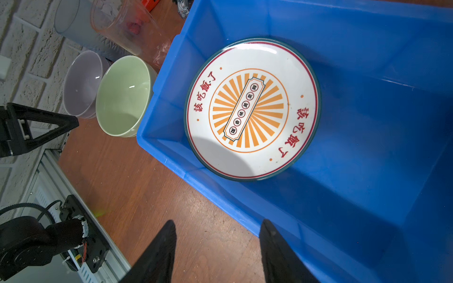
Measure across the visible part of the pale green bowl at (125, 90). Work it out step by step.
Physical size ≈ 15.7 cm
Opposite edges: (107, 133), (139, 58)
Size in pixels = √((139 - 107)² + (133 - 58)²) = 82 px
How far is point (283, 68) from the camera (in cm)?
22.6
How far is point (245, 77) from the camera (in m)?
0.254
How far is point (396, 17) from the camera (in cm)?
14.3
